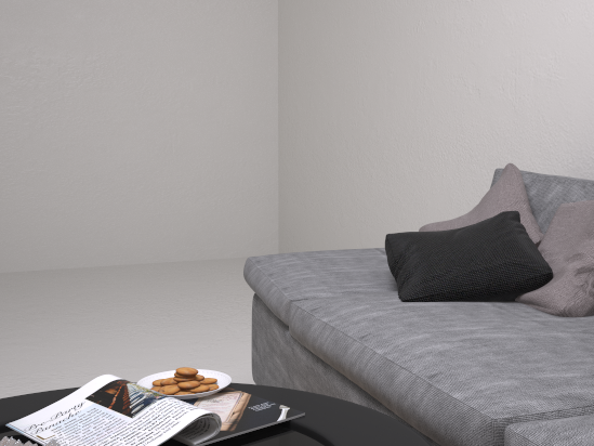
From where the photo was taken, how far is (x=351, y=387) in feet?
7.43

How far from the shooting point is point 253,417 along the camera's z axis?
1.61 m

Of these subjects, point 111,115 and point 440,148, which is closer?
point 440,148

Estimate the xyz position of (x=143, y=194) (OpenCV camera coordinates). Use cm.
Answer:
(-96, -19, 617)

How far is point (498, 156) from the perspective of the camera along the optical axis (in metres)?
3.76

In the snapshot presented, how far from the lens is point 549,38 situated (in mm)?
3377

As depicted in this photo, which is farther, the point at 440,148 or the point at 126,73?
the point at 126,73

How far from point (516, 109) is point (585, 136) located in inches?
18.0

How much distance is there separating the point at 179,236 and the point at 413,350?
4.33 meters

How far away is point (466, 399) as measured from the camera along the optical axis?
175cm

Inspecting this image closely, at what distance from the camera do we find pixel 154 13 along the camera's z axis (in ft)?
19.9

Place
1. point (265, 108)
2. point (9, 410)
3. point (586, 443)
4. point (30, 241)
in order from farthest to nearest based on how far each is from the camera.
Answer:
point (265, 108) > point (30, 241) > point (9, 410) > point (586, 443)

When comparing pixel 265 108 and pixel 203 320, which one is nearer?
pixel 203 320

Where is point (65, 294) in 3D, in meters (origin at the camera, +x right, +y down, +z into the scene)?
(-1.20, 0.37, 5.21)

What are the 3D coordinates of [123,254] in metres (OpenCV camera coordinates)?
(-1.07, 0.19, 6.17)

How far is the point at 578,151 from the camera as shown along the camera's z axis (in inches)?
128

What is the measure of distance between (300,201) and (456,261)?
11.7ft

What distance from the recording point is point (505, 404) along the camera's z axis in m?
1.70

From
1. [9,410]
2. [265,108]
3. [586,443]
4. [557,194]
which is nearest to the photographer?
[586,443]

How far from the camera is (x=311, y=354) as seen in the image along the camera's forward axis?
2.51 m

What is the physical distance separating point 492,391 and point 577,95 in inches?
69.3

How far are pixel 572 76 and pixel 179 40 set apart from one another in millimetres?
3411

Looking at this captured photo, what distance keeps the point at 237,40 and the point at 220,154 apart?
750 mm
